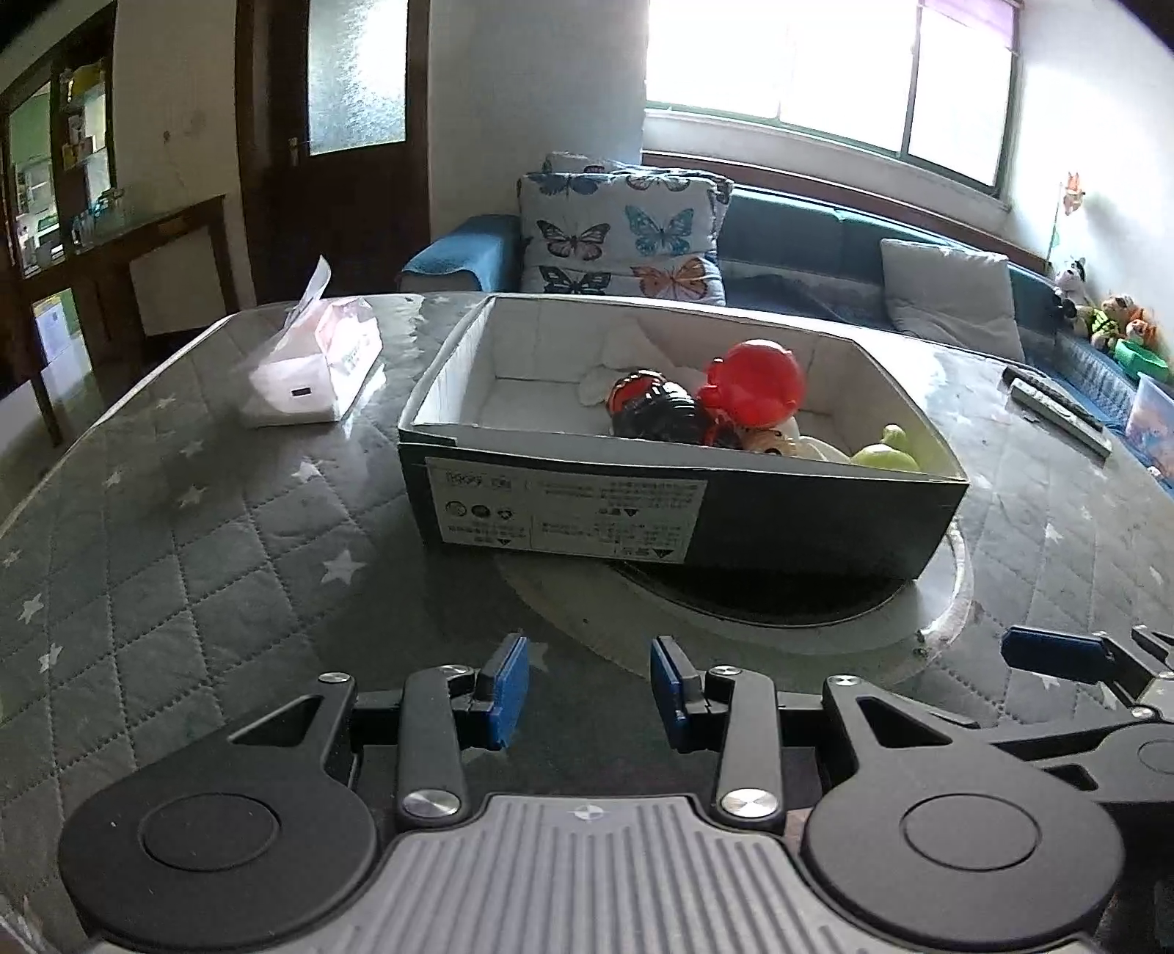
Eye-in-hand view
Can I get the width of the red round toy at (756,385)?
5.2 centimeters
How far is the butterfly cushion at (596,233) to the red round toy at (756,385)?
141.0 centimeters
What's the range from the camera to the red round toy at (756,385)?
26.7 centimeters
How far back from the lens is the butterfly cushion at (596,233)?
145.1 centimeters
